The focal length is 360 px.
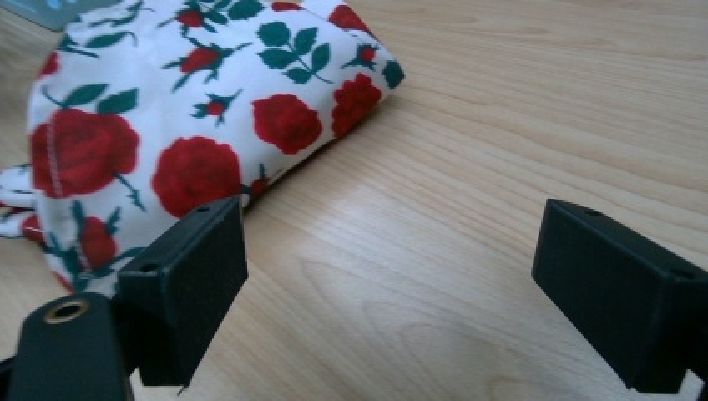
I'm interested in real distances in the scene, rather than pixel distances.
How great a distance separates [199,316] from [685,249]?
0.511 ft

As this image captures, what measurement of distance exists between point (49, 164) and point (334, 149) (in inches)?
4.36

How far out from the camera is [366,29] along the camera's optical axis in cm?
19.2

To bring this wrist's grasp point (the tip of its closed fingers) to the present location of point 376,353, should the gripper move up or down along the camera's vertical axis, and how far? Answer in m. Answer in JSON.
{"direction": "down", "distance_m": 0.042}

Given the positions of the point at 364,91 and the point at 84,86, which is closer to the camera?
the point at 84,86

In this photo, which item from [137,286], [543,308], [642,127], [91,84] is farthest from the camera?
[642,127]

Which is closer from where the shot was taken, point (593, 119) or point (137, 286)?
point (137, 286)

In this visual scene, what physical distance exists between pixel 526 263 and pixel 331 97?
4.11 inches

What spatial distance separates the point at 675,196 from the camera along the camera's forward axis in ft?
0.463

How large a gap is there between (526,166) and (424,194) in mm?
47

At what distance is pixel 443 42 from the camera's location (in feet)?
0.799

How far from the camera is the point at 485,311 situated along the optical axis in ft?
0.389

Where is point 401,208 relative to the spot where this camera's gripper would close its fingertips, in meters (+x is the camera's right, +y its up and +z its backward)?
(0.011, 0.003, -0.038)

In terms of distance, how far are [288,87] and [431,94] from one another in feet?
0.289

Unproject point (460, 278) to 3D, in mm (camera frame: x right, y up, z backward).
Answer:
(37, -27, -127)

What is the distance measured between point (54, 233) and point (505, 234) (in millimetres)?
160

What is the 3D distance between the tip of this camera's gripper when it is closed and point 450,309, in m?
0.039

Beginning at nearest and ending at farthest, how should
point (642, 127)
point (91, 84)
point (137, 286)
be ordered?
point (137, 286) → point (91, 84) → point (642, 127)

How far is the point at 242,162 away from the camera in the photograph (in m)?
0.145

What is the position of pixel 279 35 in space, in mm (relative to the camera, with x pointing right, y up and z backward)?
(-32, 72, -158)

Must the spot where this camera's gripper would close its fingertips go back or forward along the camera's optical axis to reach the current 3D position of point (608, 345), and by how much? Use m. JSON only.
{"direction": "back", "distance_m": 0.047}

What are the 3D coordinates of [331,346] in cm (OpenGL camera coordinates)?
(-0.7, -4.7, -11.7)

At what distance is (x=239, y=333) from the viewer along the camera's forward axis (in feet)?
0.404

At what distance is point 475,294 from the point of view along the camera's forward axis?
0.403ft

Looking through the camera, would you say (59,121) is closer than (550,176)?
Yes

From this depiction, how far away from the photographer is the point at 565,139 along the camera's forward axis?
166mm

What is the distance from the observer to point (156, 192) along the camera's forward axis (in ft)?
0.433
